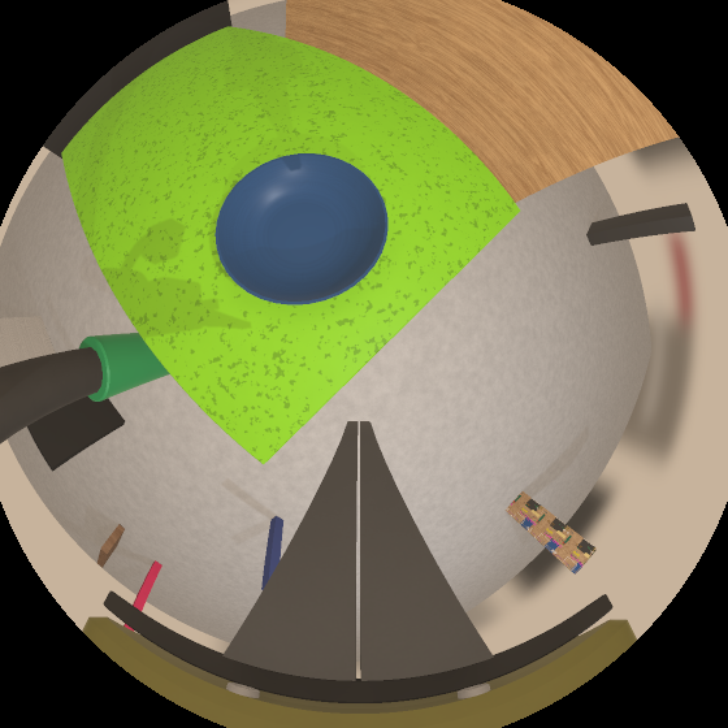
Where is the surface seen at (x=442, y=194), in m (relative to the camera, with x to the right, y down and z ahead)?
(0.104, -0.225, 0.254)

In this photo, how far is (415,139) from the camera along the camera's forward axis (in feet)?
0.77

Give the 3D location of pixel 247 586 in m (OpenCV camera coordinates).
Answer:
(-1.027, 1.968, 1.304)

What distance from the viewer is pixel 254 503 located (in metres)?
1.21

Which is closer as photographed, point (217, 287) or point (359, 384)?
point (217, 287)

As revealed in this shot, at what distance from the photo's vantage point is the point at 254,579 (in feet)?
4.27

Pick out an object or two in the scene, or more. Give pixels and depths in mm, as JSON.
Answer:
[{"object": "bowl", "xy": [302, 229], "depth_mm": 227}]

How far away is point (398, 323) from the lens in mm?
267

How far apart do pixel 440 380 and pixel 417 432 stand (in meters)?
0.33

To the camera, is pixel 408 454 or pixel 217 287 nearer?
pixel 217 287

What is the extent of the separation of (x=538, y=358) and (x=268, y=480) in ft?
6.60

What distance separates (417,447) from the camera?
4.474 feet

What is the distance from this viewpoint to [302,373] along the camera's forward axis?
0.833 feet

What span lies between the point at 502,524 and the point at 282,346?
2.61 m

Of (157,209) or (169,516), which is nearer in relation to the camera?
(157,209)

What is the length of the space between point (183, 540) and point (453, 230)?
2324 millimetres

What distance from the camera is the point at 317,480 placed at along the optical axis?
1.27m

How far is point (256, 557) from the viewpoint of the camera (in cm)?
127.3
